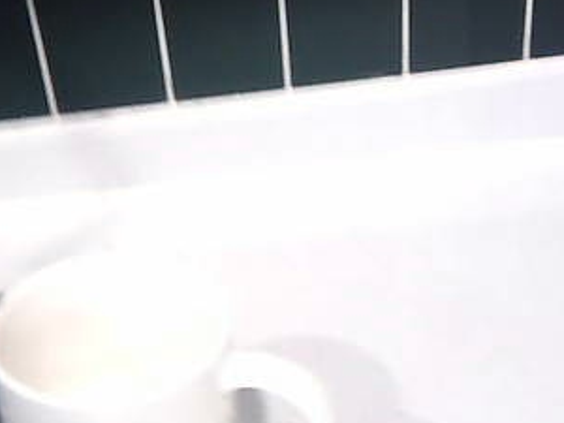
1. Say which is more distant from the camera: the surface at column 187, row 422 or the surface at column 427, row 386.
the surface at column 427, row 386
2. Farther one, the surface at column 264, row 187 or the surface at column 380, row 256?
the surface at column 264, row 187
3. Give the depth of the surface at column 408, row 46 relative to the camera. Roughly is fine.
56 centimetres
4. If you measured straight from the surface at column 427, row 386 to the surface at column 408, row 46 with a ruler, what would you get? Roughly is fine.
24 centimetres
